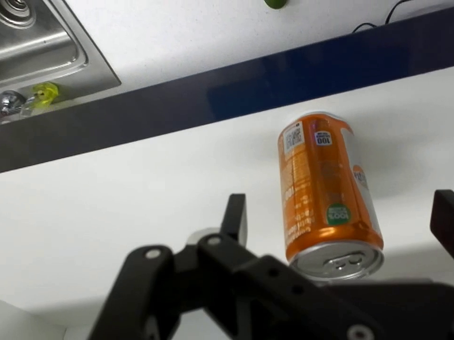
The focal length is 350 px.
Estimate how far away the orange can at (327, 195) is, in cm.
22.1
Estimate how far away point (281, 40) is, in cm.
89.9
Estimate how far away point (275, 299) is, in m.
0.08
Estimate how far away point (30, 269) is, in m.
0.39
